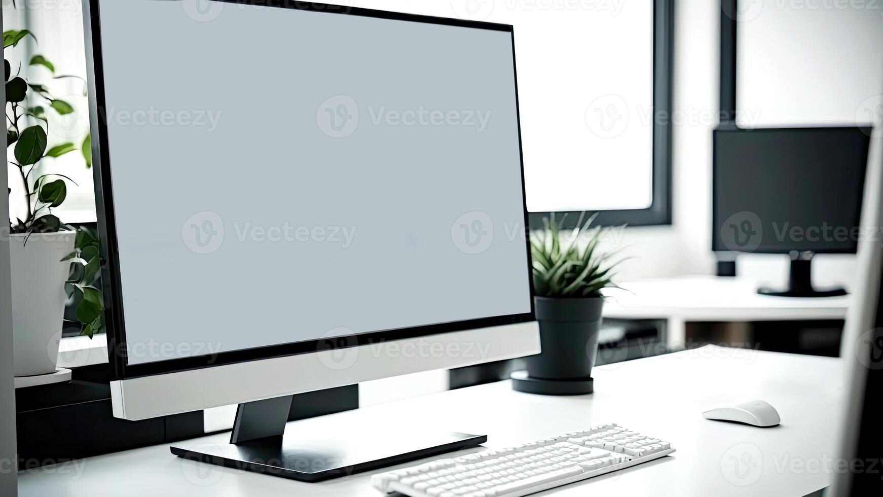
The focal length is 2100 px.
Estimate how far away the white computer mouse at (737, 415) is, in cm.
295.6
